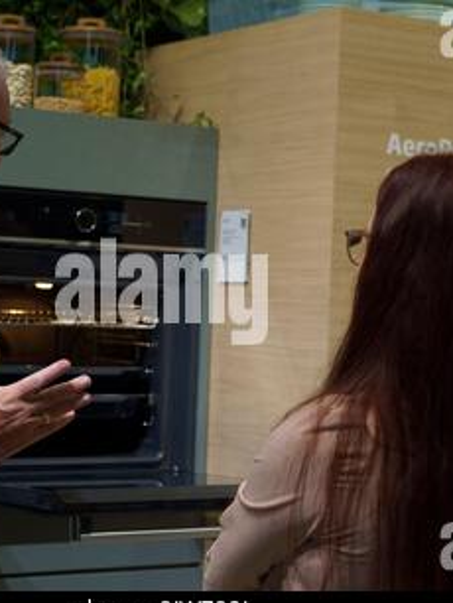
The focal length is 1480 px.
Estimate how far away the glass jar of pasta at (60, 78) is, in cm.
312.1
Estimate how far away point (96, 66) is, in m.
3.207
